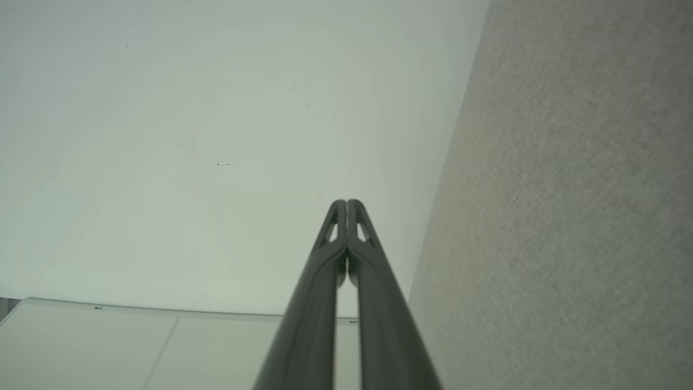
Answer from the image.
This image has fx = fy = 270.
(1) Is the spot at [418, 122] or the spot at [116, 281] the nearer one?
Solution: The spot at [418, 122].
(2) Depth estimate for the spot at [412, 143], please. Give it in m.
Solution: 0.637 meters.
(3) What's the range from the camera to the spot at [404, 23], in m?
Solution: 0.490 meters.
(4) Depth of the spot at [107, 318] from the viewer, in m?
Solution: 0.840 meters.
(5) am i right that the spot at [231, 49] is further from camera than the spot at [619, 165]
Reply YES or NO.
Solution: YES.
